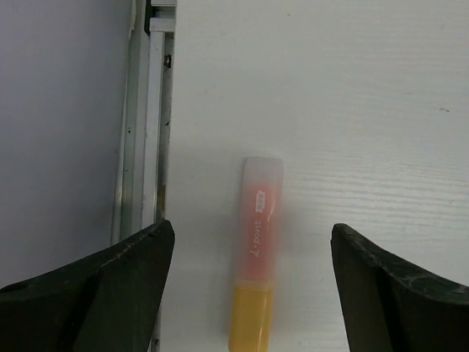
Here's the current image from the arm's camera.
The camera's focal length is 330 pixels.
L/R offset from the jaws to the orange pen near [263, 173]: right by 6 millimeters
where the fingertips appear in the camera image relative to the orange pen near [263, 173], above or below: below
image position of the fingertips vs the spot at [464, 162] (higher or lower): lower
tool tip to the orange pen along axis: 54 millimeters
